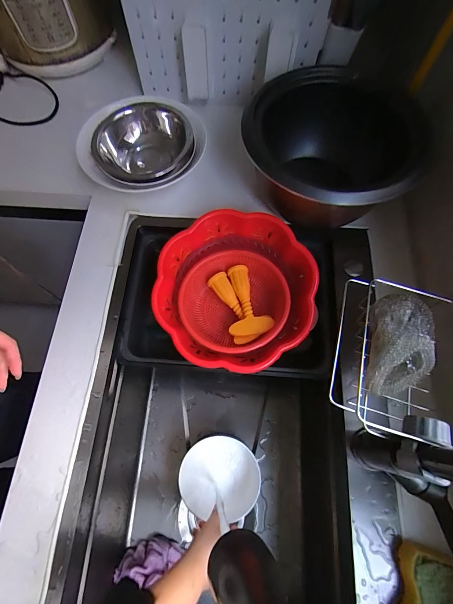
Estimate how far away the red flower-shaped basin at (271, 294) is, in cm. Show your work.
Opposite edges: (151, 290), (317, 290)
Physical size ~ 26.3 cm
Size in the image = 317 - 151 = 166 px
Focal length ~ 290 px
Distance = focal length * physical size / size in the image = 290 * 26.3 / 166 = 45.9 cm
